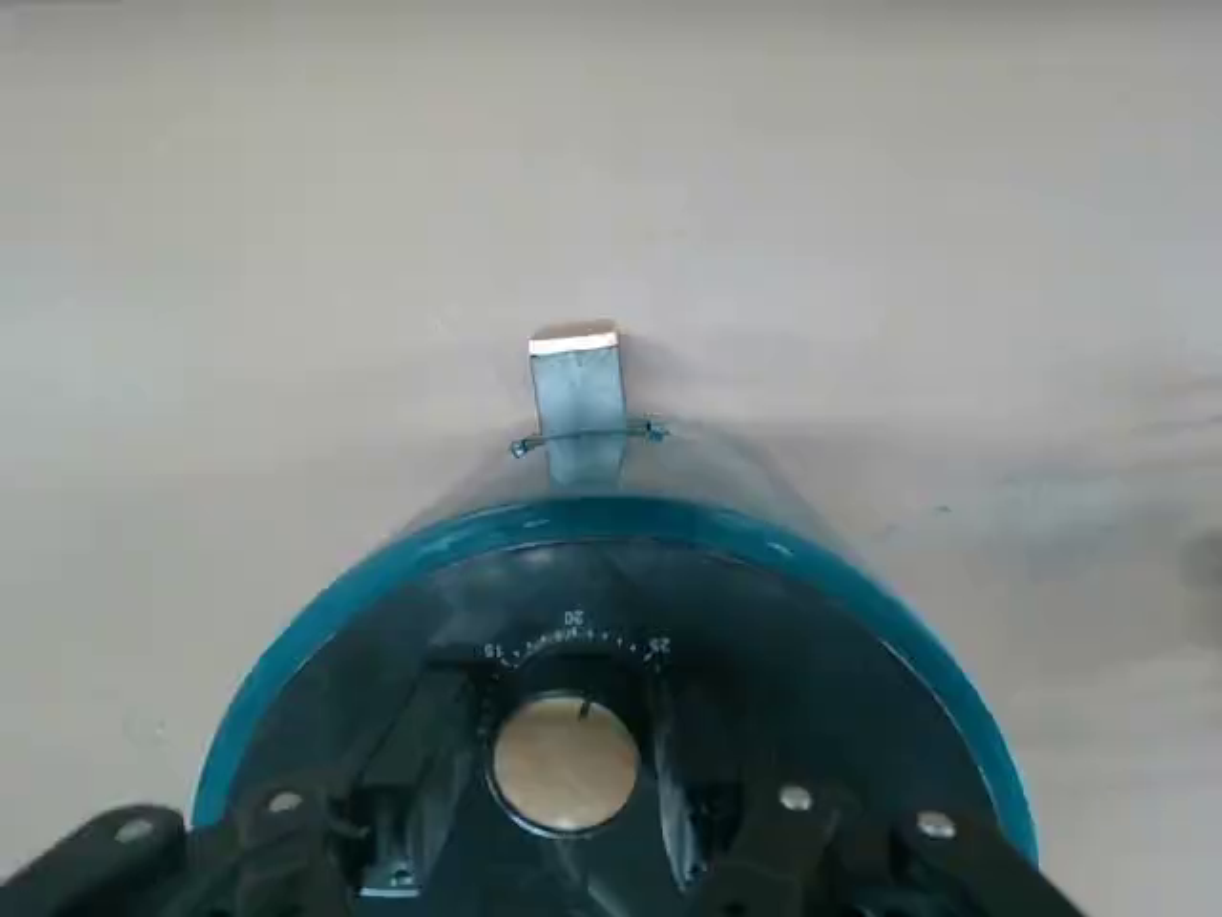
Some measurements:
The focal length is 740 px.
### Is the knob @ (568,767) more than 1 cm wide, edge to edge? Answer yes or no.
Yes.

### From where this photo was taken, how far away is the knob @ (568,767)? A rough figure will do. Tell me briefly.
I'd say 15 cm.

